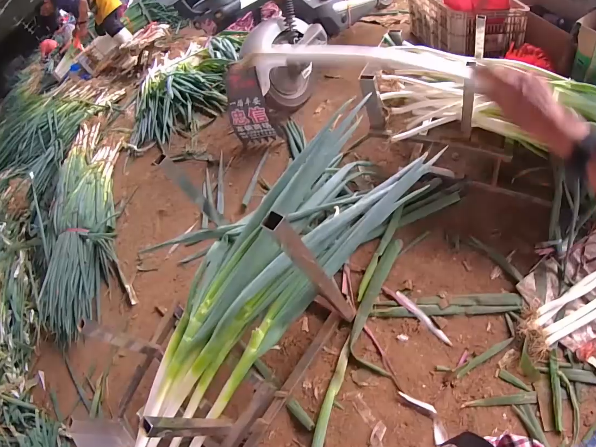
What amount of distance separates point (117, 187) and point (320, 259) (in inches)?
51.74

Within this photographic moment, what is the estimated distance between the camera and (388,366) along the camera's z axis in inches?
27.87

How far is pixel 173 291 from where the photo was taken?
106.5 centimetres

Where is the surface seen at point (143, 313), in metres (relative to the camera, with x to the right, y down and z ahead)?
(-0.552, 0.289, 1.051)

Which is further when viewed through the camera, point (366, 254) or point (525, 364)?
point (366, 254)

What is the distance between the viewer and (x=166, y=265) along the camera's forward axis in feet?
3.663

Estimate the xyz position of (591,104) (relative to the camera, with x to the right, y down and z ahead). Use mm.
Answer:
(655, -320, 521)

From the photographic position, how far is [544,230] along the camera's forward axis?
84.5cm

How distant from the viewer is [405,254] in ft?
2.729

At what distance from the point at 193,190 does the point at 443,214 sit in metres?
0.894

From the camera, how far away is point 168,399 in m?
0.625

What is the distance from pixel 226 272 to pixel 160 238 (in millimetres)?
639

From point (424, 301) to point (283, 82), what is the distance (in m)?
0.947

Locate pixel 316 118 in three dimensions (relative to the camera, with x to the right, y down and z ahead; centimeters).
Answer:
(6.0, -41.4, 127.6)

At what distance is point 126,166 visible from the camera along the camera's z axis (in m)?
1.588

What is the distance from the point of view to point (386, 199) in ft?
2.307

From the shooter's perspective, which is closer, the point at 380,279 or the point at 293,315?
the point at 293,315

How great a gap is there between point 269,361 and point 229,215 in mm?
495

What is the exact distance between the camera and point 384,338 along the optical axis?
0.745m

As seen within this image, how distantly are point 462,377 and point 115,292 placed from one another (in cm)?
122.7
